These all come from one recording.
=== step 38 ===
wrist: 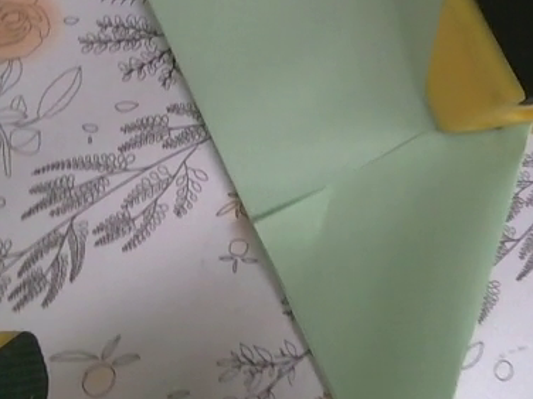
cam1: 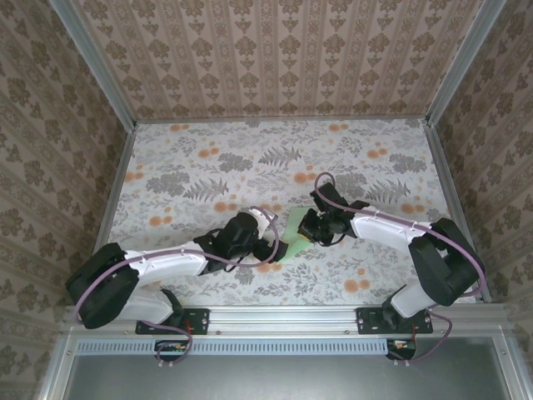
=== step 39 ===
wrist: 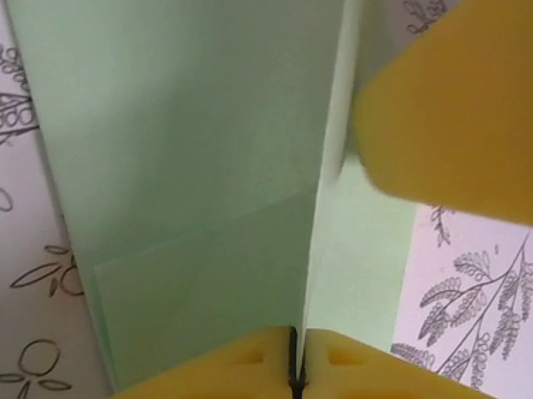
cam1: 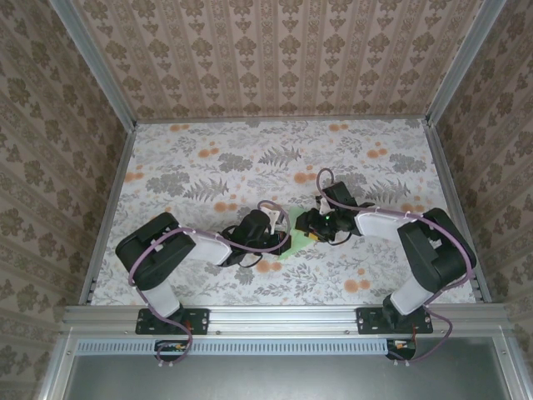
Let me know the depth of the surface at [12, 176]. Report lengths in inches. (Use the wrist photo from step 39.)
3.5 in
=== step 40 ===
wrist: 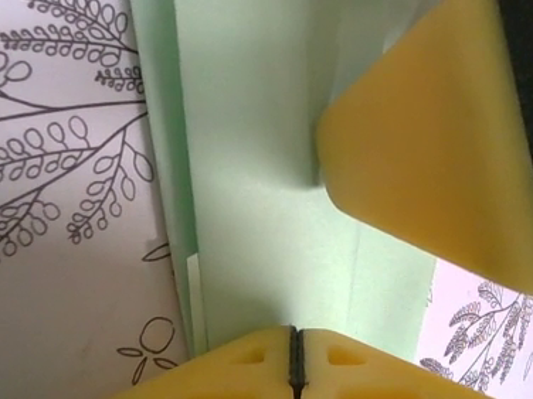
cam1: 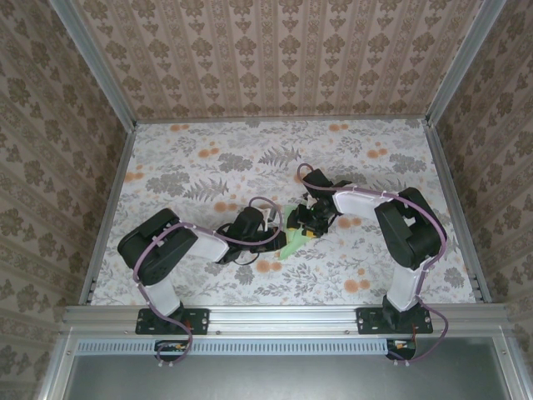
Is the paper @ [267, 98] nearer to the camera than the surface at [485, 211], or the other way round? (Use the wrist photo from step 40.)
The surface at [485, 211]
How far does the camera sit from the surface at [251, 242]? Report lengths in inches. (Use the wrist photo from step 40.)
3.8 in
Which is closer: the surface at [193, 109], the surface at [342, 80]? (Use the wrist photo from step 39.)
The surface at [193, 109]
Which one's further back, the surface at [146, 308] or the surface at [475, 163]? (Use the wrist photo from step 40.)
The surface at [146, 308]
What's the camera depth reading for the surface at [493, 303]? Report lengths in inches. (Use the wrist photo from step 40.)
6.6 in
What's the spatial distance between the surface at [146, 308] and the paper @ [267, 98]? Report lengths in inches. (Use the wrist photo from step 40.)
1.6 in
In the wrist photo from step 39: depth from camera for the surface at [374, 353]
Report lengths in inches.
3.2 in
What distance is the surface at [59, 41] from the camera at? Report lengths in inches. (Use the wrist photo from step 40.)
3.0 in
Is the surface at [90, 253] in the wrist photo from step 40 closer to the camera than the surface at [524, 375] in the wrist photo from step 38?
Yes
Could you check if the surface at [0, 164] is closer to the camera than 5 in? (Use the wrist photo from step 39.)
Yes
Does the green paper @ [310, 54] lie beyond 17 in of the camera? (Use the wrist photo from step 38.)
No
